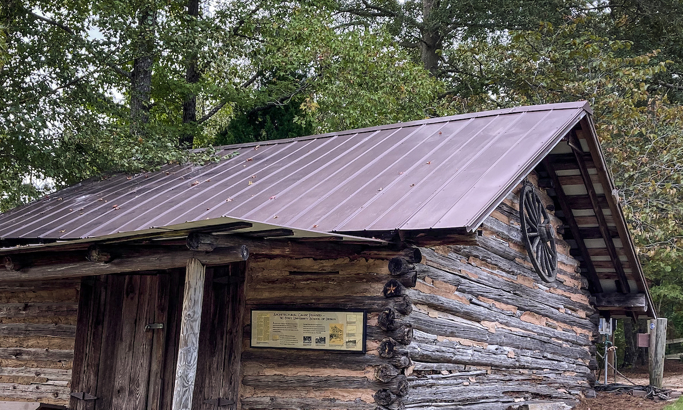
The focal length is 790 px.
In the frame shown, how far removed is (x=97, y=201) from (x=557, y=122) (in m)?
6.94

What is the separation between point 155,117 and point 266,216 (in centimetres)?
1534

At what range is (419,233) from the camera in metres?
8.09

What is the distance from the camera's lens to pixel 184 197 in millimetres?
10781

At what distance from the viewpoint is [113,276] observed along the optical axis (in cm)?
1062

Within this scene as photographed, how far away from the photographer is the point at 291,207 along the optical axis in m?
9.07

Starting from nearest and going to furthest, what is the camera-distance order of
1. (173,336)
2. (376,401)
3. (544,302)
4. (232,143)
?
1. (376,401)
2. (173,336)
3. (544,302)
4. (232,143)

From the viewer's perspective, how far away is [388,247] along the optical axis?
8.70 meters

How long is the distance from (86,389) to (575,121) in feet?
25.2

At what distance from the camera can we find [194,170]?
12.8m

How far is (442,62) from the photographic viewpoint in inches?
1024

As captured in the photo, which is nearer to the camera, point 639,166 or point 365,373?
point 365,373

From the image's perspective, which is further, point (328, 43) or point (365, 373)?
point (328, 43)

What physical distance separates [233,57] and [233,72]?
1.13 feet

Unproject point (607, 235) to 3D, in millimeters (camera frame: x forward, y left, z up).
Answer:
(13872, -4601, -536)

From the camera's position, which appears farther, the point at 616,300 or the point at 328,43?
the point at 328,43

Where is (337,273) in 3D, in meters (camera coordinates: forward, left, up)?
(9.04, 0.05, -0.78)

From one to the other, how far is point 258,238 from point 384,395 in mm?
2374

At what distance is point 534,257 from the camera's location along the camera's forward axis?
1226 centimetres

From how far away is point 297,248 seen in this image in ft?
26.9

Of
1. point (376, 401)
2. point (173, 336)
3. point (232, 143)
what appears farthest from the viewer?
point (232, 143)

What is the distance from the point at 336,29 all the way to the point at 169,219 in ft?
51.1

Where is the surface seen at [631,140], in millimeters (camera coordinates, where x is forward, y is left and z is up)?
(19554, -6998, 1544)
